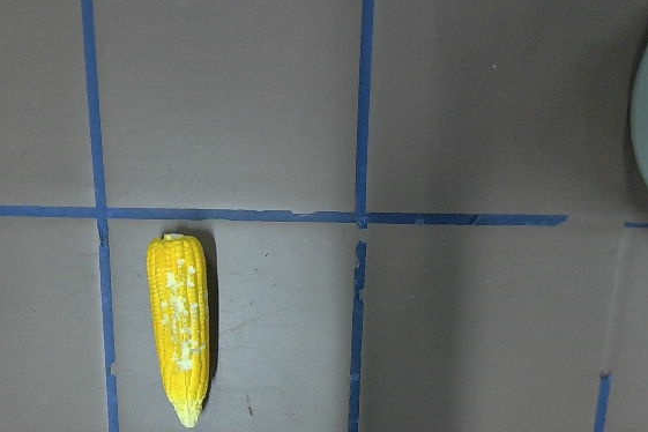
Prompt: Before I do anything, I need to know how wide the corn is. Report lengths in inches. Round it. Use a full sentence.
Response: The span of the corn from edge to edge is 2 inches.

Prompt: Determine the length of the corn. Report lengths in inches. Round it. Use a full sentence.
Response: The span of the corn along its longest direction is 7 inches.

